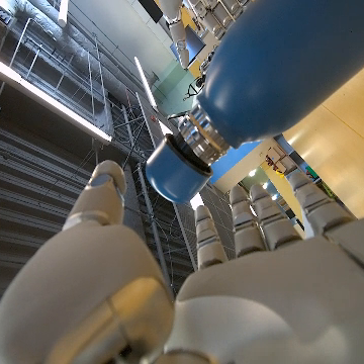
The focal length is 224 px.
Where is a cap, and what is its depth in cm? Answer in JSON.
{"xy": [172, 172], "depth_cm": 14.7}
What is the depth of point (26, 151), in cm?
322.4
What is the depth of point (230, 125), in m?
0.130
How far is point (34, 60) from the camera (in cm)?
383.0
